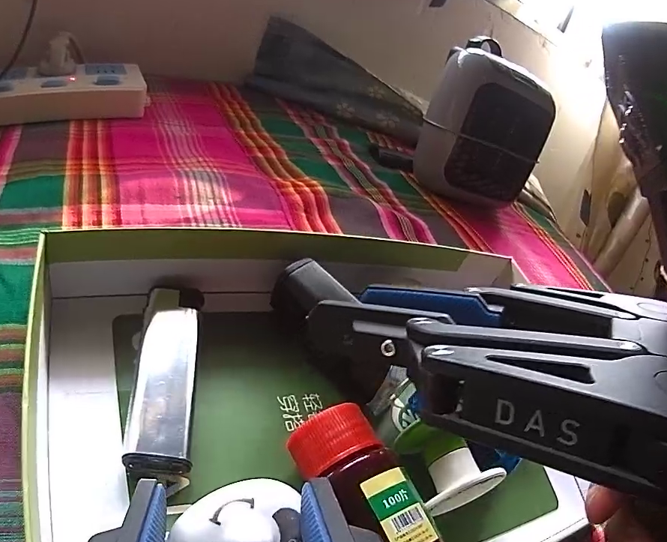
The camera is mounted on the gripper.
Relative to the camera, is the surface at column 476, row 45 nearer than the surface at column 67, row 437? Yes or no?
No.
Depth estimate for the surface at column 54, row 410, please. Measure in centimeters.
12.7
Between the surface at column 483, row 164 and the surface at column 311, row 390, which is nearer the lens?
surface at column 311, row 390
